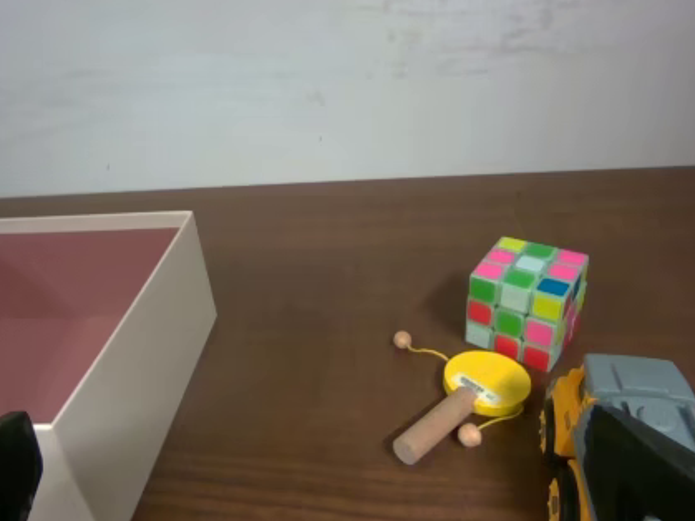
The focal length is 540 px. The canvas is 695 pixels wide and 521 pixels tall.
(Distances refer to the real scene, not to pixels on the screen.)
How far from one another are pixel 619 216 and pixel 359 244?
0.791ft

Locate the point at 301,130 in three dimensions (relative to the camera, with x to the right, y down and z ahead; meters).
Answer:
(-0.053, -0.147, 0.603)

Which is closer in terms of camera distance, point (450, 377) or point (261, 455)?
point (261, 455)

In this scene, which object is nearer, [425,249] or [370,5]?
[425,249]

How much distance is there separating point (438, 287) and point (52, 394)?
0.292 m

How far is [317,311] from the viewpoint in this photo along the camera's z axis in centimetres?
41.5

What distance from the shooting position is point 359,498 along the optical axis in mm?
279

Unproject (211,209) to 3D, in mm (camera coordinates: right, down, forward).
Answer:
(-152, -56, 586)

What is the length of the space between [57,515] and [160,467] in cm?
7.9

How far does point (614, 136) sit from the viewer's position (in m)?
0.594

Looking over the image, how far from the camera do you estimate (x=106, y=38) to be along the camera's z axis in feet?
1.825

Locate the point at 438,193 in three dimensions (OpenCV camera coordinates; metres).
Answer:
(0.096, -0.072, 0.585)

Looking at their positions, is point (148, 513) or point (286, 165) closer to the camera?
point (148, 513)

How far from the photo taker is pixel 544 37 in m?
0.546

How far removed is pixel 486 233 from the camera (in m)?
0.505

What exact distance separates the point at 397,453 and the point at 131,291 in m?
0.240

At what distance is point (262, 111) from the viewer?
1.946ft

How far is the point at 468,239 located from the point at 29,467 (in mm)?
441

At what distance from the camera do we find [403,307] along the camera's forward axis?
0.413 m

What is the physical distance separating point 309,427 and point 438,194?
0.333 metres

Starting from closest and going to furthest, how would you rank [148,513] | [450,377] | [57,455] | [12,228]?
[57,455]
[148,513]
[450,377]
[12,228]

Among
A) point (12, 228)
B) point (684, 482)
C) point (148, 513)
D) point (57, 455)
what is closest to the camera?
point (684, 482)

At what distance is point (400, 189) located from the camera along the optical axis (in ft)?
1.955
